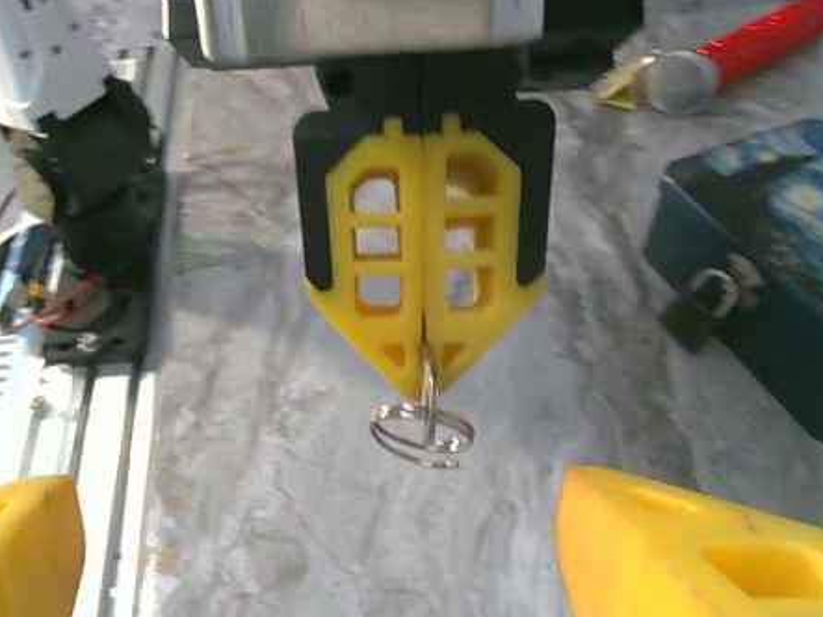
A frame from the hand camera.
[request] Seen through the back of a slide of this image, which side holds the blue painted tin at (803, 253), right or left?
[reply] Left
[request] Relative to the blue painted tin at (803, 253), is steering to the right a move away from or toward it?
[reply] Toward
